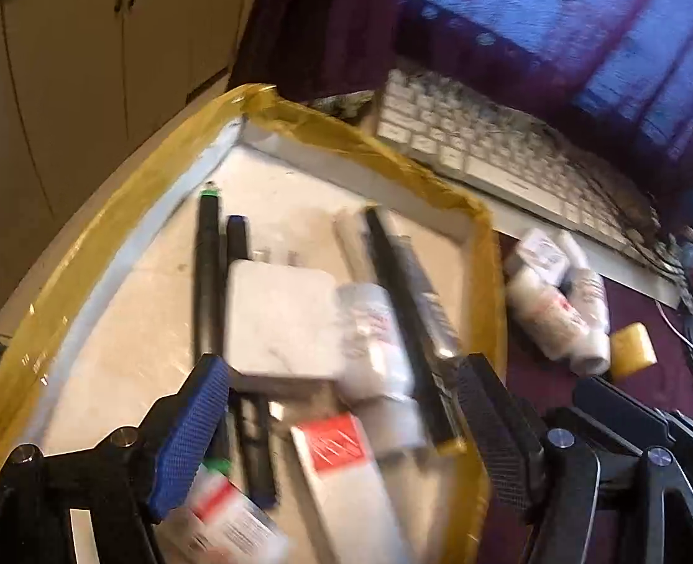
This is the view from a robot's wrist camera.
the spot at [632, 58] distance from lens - 23.7 cm
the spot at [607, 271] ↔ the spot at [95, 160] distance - 122.8 cm
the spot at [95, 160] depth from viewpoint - 91.7 cm
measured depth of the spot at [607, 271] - 31.5 cm
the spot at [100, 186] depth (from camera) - 100.1 cm
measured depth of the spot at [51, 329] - 11.6 cm
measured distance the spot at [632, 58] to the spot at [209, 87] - 157.1 cm
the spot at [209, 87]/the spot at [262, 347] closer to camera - the spot at [262, 347]
